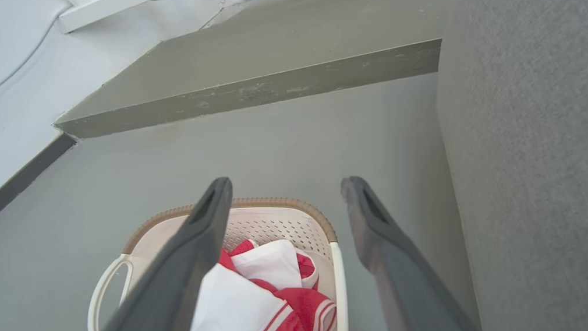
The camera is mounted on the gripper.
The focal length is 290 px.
sensor-to-point at (x=166, y=43) distance:
785 millimetres
closer to camera (the point at (x=46, y=319) vs the dark baseboard @ (x=4, y=187)):
The point at (x=46, y=319)
distance camera to the point at (x=26, y=23):
584 millimetres
the point at (x=322, y=287) ↔ the dark baseboard @ (x=4, y=187) distance:
910 millimetres
